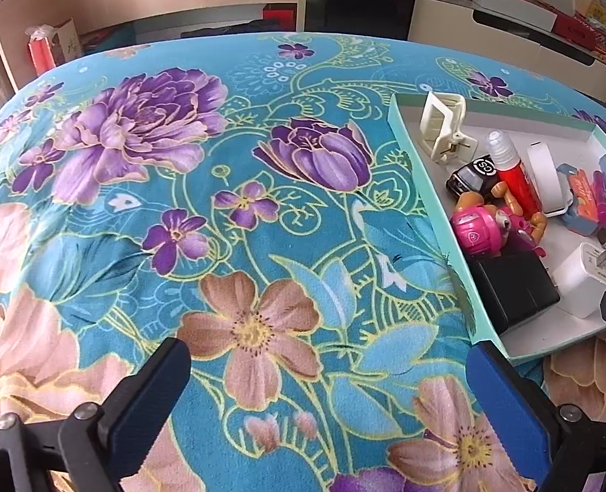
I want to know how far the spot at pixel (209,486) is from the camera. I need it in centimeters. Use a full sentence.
The range from the camera to the spot at pixel (209,486) is 12.0 cm.

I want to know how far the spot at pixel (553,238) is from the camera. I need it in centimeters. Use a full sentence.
The range from the camera to the spot at pixel (553,238) is 20.0 cm.

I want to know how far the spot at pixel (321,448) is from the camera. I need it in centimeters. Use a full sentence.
The range from the camera to the spot at pixel (321,448) is 13.2 cm.

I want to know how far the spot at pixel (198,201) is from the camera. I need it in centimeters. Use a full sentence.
The range from the camera to the spot at pixel (198,201) is 21.4 cm.

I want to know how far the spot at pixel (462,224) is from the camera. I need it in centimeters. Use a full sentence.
The range from the camera to the spot at pixel (462,224) is 17.1 cm.

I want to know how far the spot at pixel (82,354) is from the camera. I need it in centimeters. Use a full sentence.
The range from the camera to the spot at pixel (82,354) is 15.1 cm.

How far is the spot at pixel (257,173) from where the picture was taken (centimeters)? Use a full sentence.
In camera coordinates, the spot at pixel (257,173) has a depth of 23.2 cm.

